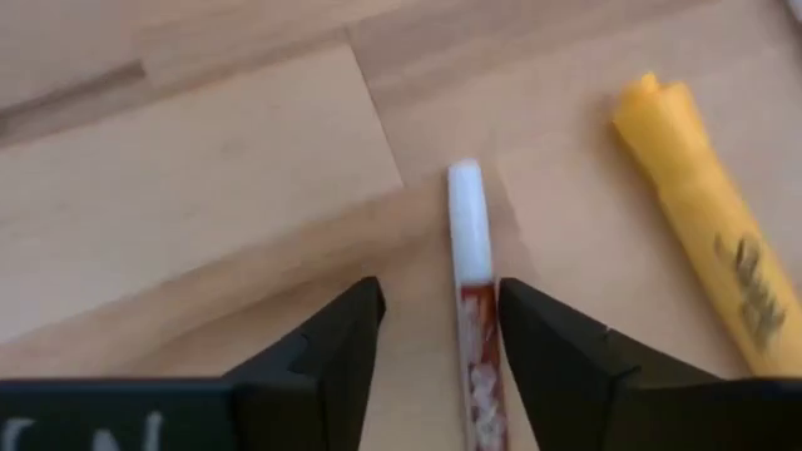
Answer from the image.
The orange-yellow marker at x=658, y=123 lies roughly 7 centimetres from the fingertips.
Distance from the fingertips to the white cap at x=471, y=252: 2 centimetres.
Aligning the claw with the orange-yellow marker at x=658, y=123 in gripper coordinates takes 5 centimetres to the right and 5 centimetres up.
